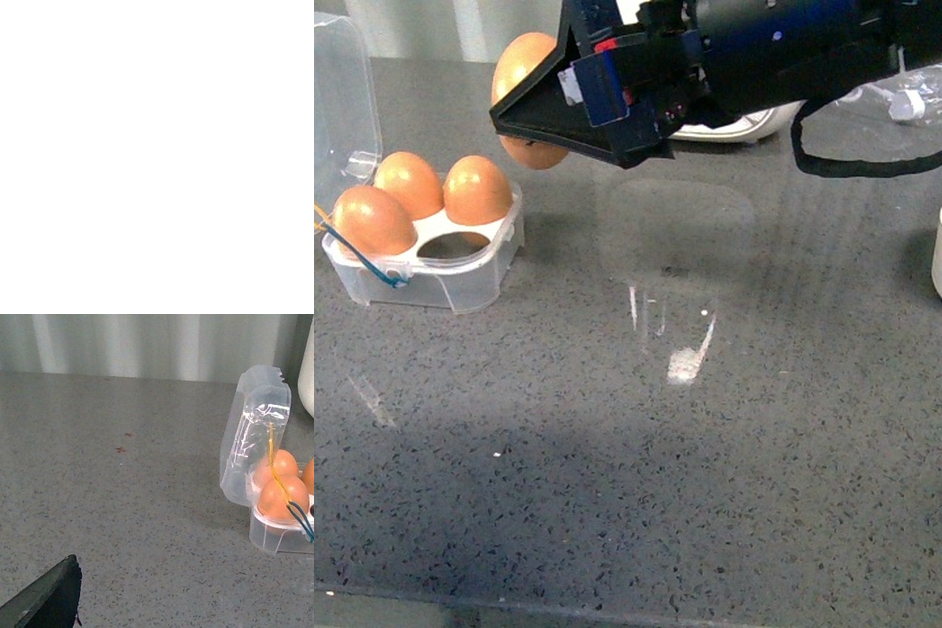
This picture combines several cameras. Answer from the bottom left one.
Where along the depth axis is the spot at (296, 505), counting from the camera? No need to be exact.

28 cm

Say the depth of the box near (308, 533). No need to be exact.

27 cm

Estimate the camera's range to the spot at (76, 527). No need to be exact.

33 cm

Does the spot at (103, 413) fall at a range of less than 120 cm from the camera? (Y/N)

Y

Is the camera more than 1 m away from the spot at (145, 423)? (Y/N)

N

